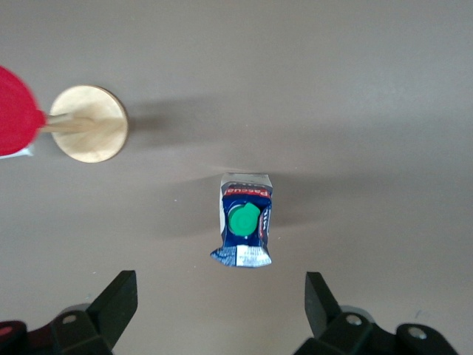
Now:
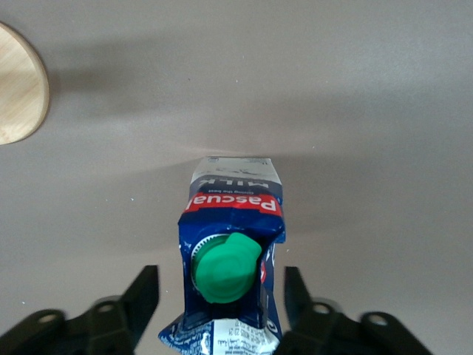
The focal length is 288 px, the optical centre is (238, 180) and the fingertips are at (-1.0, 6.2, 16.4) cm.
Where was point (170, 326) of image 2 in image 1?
[216, 249]
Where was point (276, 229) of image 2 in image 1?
[266, 203]
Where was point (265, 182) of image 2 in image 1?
[263, 185]
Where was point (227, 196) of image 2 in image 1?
[243, 189]
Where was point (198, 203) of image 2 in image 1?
[230, 191]
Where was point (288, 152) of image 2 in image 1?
[279, 171]
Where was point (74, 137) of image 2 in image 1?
[140, 158]
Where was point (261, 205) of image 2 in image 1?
[260, 193]
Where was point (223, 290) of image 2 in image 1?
[242, 229]
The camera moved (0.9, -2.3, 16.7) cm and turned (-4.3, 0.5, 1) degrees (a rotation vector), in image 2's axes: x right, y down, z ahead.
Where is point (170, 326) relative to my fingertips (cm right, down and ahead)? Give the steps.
Match in image 1: (216, 249)
Lens distortion: small
Corrected for the turn = (216, 249) rotated by (4.3, -0.5, -1) degrees = (215, 227)
Parallax in y = 227 - 326 = -99 px
Pixels from centre = 227 - 180 = 47 px
Depth = (focal length × move down - pixels from centre × move ahead) / parallax = (288 × (-2.3) - 47 × 16.7) / (-99) = (-662.4 - 784.9) / (-99) = -1447.3 / (-99) = 14.6 cm
Right of the camera = (x - centre x) × depth / focal length = (170 - 238) × 14.6 / 288 = -3.4 cm
Down from the camera = (y - centre y) × depth / focal length = (326 - 180) × 14.6 / 288 = 7.4 cm
From the fingertips = (right, down, depth) - fingertips = (-3.4, 7.4, 14.6) - (-1.0, 6.2, 16.4) = (-2.4, 1.2, -1.8) cm
Between the fingers? maybe
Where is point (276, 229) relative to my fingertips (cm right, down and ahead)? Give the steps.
Match in image 1: (266, 203)
Lens distortion: small
Corrected for the turn = (266, 203) rotated by (4.3, -0.5, -1) degrees = (264, 181)
Parallax in y = 181 - 229 = -48 px
Pixels from centre = 181 - 180 = 1 px
Depth = (focal length × move down - pixels from centre × move ahead) / parallax = (288 × (-2.3) - 1 × 16.7) / (-48) = (-662.4 - 16.7) / (-48) = -679.1 / (-48) = 14.1 cm
Right of the camera = (x - centre x) × depth / focal length = (276 - 238) × 14.1 / 288 = 1.9 cm
Down from the camera = (y - centre y) × depth / focal length = (229 - 180) × 14.1 / 288 = 2.4 cm
From the fingertips = (right, down, depth) - fingertips = (1.9, 2.4, 14.1) - (-1.0, 6.2, 16.4) = (2.9, -3.8, -2.3) cm
Between the fingers? no
